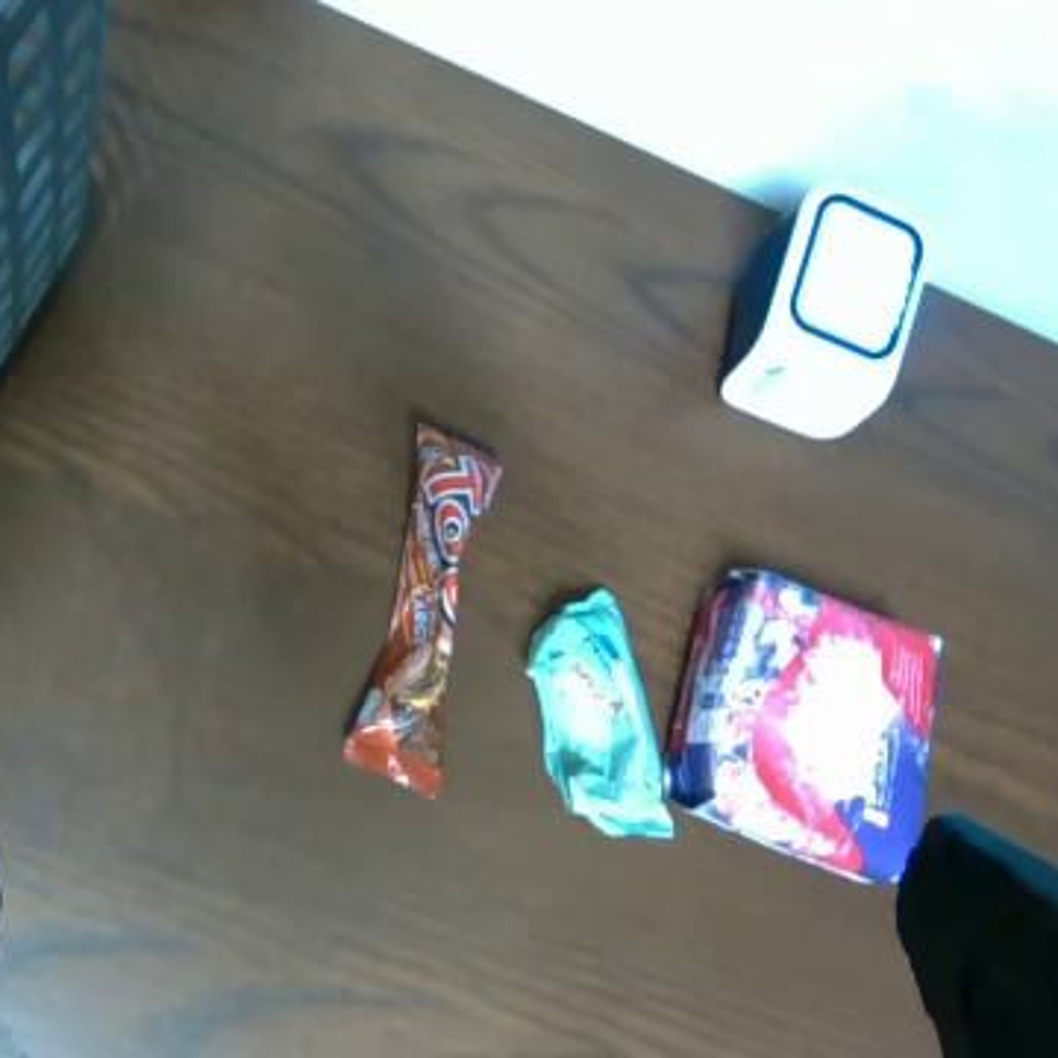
Operator: Sliding the snack packet located at column 601, row 739 away from the orange printed packet located at column 392, row 745? Push it left or right, as the camera sees it?
Robot: Right
Operator: Coming at the snack packet located at column 601, row 739 from the side opposite the orange printed packet located at column 392, row 745: is that the left or right in the camera image?
Robot: Right
